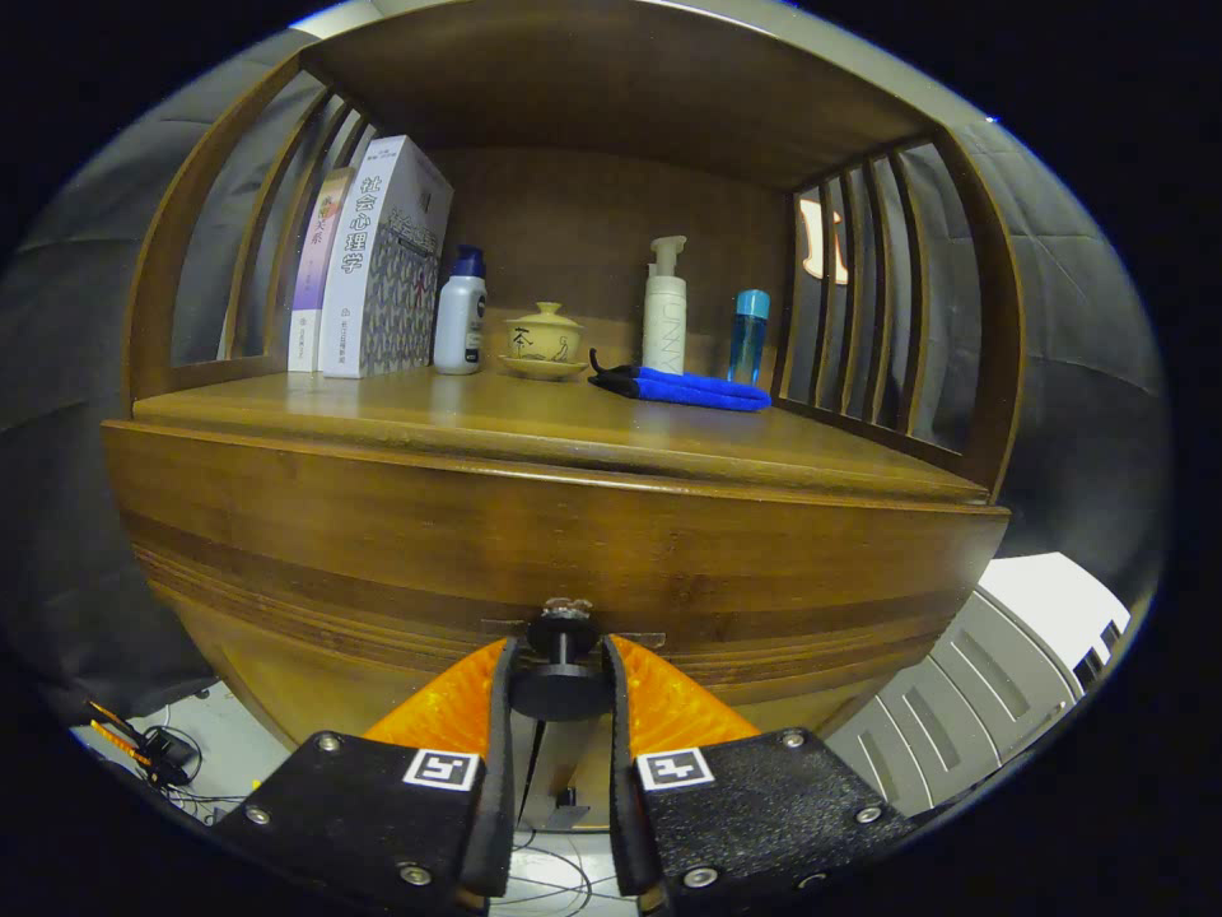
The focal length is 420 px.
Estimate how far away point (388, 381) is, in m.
0.27
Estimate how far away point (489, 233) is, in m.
0.41
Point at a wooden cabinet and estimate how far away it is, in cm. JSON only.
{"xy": [344, 535], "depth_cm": 15.3}
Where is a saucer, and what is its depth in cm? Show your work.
Location: (545, 369)
Edge pixels: (507, 366), (581, 372)
Apparent span = sqrt((581 - 507)**2 + (372 - 366)**2) = 74 px
Real span ~ 6.7 cm
Distance from the camera = focal length * real span / apparent span = 420 * 6.7 / 74 = 38.0 cm
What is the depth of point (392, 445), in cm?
15.5
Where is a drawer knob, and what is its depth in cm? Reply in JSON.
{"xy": [560, 688], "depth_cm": 11.9}
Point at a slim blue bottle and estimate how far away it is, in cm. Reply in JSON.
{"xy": [749, 335], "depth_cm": 37.2}
